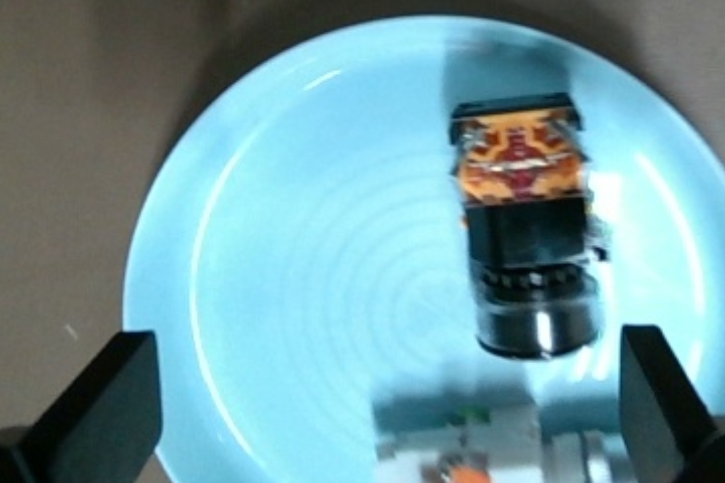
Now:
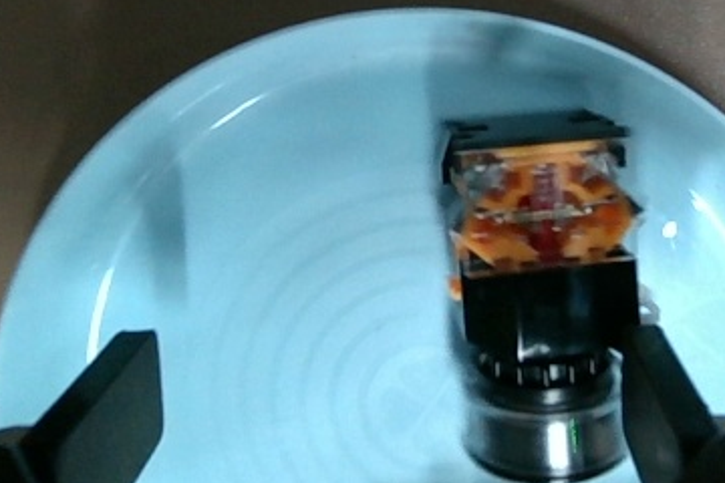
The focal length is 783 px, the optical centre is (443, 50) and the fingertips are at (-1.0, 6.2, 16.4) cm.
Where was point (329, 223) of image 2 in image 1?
[369, 175]
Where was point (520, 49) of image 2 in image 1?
[507, 46]
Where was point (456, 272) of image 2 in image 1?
[462, 210]
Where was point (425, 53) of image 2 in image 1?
[438, 49]
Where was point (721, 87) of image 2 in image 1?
[664, 75]
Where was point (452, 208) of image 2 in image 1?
[451, 160]
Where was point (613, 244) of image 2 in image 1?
[568, 185]
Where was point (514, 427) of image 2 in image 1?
[508, 318]
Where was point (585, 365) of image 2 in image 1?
[555, 274]
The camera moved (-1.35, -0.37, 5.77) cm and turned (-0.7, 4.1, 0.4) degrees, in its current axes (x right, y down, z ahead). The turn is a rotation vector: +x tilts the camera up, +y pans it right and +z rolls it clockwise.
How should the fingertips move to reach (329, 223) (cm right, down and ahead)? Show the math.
In image 1: (369, 175)
Lens distortion: small
Corrected for the turn = (369, 175) rotated by (0.7, -4.1, -0.4) degrees = (313, 167)
Parallax in y = 167 − 223 = -56 px
Pixels from centre = 167 − 50 = 117 px
Depth = (focal length × move down − pixels from centre × move ahead) ÷ parallax = (783 × (-0.37) − 117 × 5.77) ÷ (-56) = (-289.71 − 675.09) ÷ (-56) = -964.8 ÷ (-56) = 17.2 cm
Right of the camera = (x − centre x) × depth ÷ focal length = (329 − 443) × 17.2 ÷ 783 = -2.5 cm
Down from the camera = (y − centre y) × depth ÷ focal length = (223 − 50) × 17.2 ÷ 783 = 3.8 cm
From the fingertips = (right, down, depth) − fingertips = (-2.5, 3.8, 17.2) − (-1.0, 6.2, 16.4) = (-1.5, -2.4, 0.8) cm
Between the fingers? no
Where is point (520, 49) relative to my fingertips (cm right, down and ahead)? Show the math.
In image 1: (507, 46)
Lens distortion: small
Corrected for the turn = (507, 46) rotated by (0.7, -4.1, -0.4) degrees = (451, 36)
Parallax in x = 451 − 520 = -69 px
Pixels from centre = 451 − 443 = 8 px
Depth = (focal length × move right − pixels from centre × move ahead) ÷ parallax = (783 × (-1.35) − 8 × 5.77) ÷ (-69) = (-1057.05 − 46.16) ÷ (-69) = -1103.21 ÷ (-69) = 16.0 cm
Right of the camera = (x − centre x) × depth ÷ focal length = (520 − 443) × 16.0 ÷ 783 = 1.6 cm
Down from the camera = (y − centre y) × depth ÷ focal length = (49 − 50) × 16.0 ÷ 783 = 0.0 cm
From the fingertips = (right, down, depth) − fingertips = (1.6, 0.0, 16.0) − (-1.0, 6.2, 16.4) = (2.6, -6.2, -0.4) cm
Between the fingers? no
